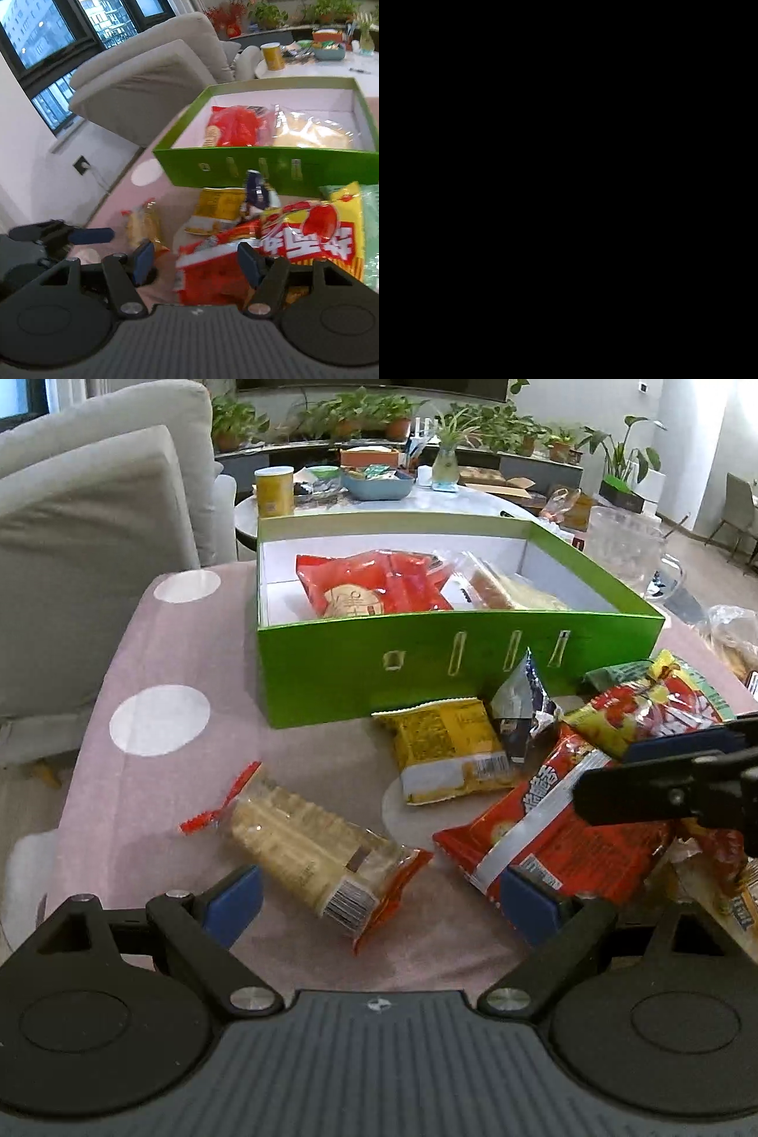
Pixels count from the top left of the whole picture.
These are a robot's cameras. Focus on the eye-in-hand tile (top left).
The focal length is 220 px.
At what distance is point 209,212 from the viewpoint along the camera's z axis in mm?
246

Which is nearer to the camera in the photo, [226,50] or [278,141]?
[278,141]

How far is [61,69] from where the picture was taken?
3.174ft

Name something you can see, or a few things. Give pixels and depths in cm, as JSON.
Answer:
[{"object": "yellow-red bag", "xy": [316, 230], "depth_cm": 12.4}, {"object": "red bag", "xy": [211, 274], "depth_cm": 17.1}]

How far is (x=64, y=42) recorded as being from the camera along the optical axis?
3.163ft

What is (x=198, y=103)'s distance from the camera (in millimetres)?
364

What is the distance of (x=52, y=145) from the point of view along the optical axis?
0.93 meters

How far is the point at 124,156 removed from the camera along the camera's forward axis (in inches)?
53.75

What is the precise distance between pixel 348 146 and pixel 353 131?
87 mm

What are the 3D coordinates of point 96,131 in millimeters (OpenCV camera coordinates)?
(-546, -346, 1165)

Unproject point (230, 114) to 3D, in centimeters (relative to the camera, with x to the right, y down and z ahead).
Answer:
(5.5, -10.1, 27.7)

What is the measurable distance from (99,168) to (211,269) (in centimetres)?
118.4

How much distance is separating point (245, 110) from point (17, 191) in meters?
1.04

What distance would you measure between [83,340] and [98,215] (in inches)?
13.68

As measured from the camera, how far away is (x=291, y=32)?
1562 millimetres

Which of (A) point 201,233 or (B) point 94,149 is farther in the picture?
(B) point 94,149

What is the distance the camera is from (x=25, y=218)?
0.83 metres

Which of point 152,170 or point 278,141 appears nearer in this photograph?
point 278,141
